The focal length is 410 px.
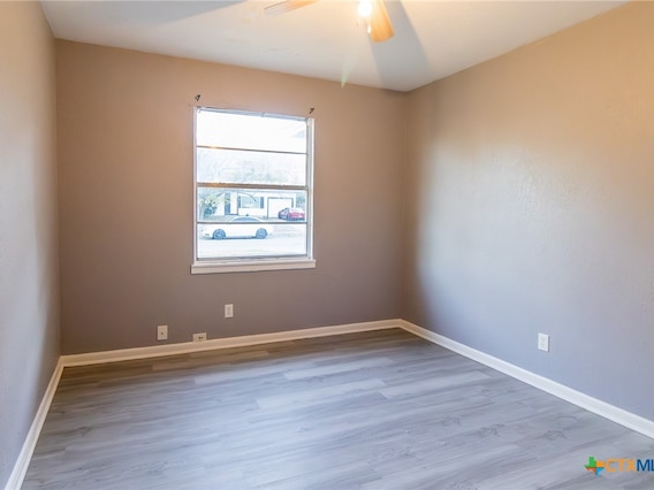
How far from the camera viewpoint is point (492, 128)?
11.2 feet

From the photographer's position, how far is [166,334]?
3515mm

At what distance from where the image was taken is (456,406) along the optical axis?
2.71m

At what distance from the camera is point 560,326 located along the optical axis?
294 cm

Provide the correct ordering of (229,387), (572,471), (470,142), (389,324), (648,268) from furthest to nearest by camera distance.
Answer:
1. (389,324)
2. (470,142)
3. (229,387)
4. (648,268)
5. (572,471)

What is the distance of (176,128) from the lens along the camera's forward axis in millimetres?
3441

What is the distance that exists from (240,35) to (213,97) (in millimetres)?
714

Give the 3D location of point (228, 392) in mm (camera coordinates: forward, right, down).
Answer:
(2826, -677, 1016)

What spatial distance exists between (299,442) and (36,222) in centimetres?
196

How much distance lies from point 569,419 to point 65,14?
4108 mm

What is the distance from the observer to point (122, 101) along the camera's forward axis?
327 centimetres

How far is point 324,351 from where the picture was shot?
371cm

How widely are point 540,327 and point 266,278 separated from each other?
230 centimetres

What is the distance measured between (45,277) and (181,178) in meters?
1.30

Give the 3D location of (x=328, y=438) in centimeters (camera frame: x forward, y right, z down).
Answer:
(229, 1, 107)

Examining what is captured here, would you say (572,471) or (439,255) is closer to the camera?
(572,471)

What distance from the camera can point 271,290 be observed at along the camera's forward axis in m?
3.91

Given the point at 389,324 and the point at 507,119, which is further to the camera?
the point at 389,324

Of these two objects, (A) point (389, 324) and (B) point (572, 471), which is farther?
(A) point (389, 324)

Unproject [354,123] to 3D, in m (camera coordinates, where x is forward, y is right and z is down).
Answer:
(4.18, 0.27, -1.22)

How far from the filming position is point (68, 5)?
2537 mm

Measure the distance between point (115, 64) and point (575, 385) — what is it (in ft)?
13.5

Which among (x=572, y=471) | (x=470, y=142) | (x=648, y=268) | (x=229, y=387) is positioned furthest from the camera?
(x=470, y=142)
